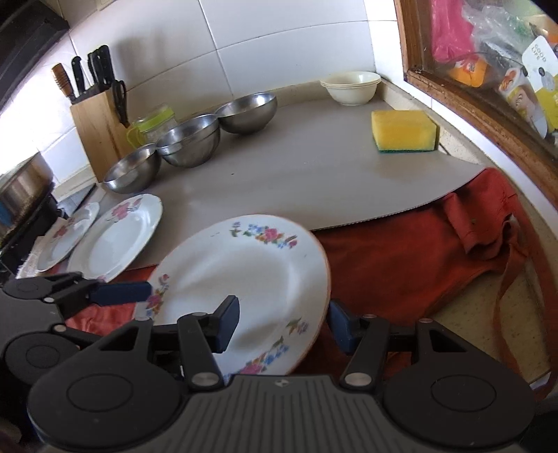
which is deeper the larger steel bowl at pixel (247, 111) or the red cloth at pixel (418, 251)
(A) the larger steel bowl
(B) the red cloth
A
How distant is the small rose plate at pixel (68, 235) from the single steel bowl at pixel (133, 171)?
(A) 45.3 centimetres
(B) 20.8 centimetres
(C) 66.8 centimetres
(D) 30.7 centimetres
B
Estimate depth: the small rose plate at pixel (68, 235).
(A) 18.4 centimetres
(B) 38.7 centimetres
B
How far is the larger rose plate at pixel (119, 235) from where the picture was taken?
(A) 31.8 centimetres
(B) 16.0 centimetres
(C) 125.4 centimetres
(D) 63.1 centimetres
A
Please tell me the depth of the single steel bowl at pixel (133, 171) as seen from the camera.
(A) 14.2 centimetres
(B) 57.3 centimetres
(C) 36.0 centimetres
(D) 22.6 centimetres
C
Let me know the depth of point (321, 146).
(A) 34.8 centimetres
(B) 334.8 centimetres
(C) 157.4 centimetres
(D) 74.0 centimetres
A
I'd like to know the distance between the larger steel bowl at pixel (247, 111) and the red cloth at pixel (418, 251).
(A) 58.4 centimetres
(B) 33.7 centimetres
B
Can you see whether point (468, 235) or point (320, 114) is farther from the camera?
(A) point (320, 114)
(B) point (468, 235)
A
